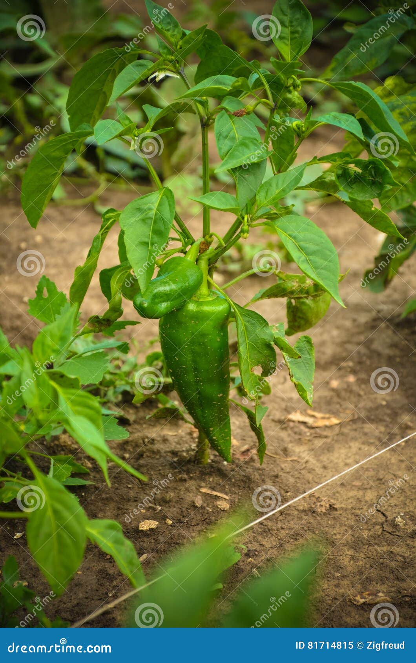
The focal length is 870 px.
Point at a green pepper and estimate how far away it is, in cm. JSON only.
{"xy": [201, 363], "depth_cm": 56.1}
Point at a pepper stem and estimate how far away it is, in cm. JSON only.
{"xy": [205, 275], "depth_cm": 55.9}
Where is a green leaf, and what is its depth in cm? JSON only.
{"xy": [56, 532], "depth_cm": 43.1}
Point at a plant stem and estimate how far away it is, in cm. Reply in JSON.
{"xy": [204, 155], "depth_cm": 55.3}
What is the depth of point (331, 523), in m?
0.589
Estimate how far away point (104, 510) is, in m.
0.585
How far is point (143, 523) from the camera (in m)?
0.576
